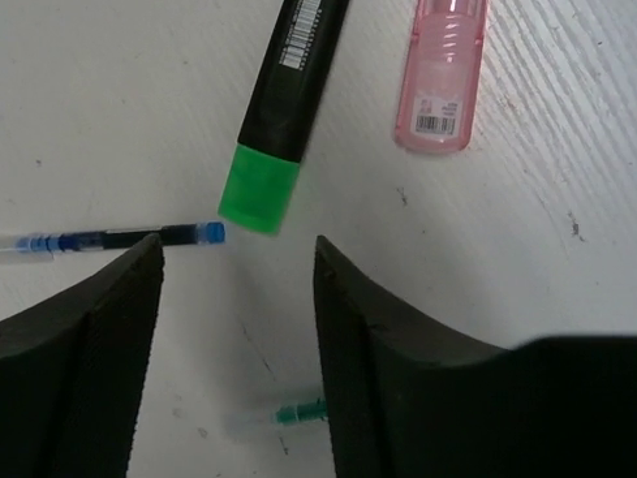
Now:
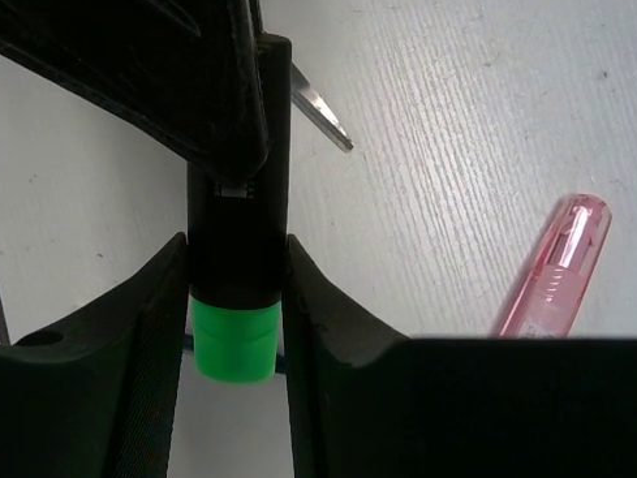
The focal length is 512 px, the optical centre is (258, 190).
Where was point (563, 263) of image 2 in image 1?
[451, 7]
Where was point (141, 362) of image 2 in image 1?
on the gripper
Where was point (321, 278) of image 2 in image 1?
on the gripper
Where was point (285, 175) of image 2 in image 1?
moved
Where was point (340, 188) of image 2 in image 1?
[181, 19]
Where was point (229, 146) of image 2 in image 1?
moved
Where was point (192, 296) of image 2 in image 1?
on the gripper
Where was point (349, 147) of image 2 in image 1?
out of view
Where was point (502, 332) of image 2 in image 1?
[399, 119]
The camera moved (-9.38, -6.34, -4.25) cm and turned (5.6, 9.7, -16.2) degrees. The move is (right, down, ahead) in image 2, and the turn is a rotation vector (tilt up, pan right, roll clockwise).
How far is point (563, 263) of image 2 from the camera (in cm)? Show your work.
Match in image 1: (451, 7)
Lens distortion: small
Without the rotation = (451, 7) rotated by (-5.6, -9.7, 16.2) degrees = (387, 113)
Shift in x = 387 − 563 = -176 px
Pixels from centre = 387 − 258 = 129 px
Depth = (focal length × move right − pixels from centre × move ahead) / shift = (512 × (-9.38) − 129 × (-4.25)) / (-176) = (-4802.56 − (-548.25)) / (-176) = -4254.31 / (-176) = 24.2 cm
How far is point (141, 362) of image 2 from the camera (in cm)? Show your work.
Match in image 1: it moves with the camera, so can't triangulate
Depth by eye ≈ 7.7 cm
